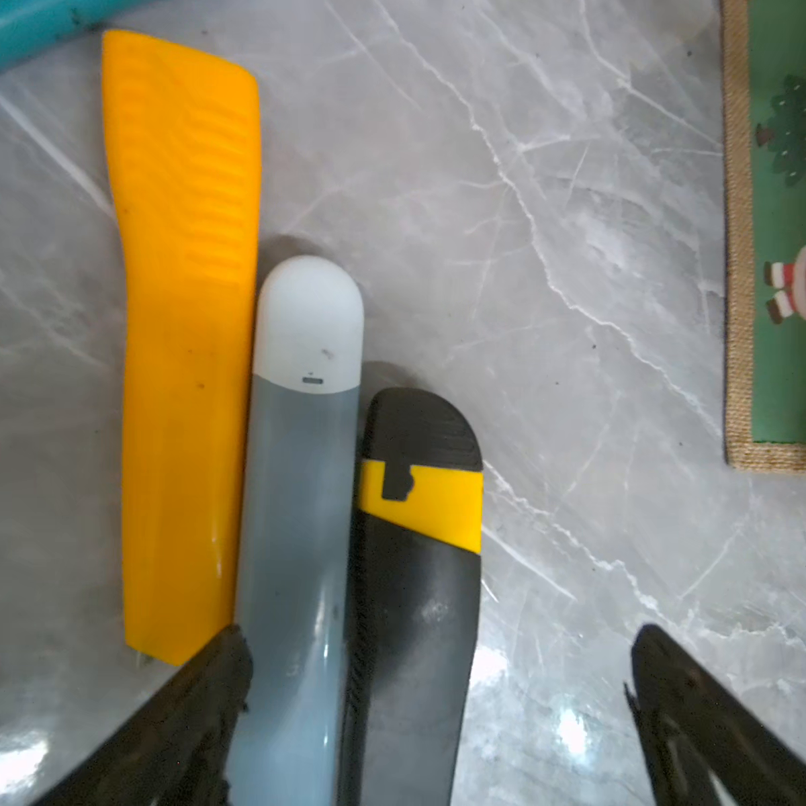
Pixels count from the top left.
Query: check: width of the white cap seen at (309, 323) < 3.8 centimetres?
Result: Yep.
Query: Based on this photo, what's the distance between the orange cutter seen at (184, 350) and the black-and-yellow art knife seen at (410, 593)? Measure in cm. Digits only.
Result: 8.3
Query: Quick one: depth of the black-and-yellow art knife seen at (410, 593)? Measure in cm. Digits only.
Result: 12.6
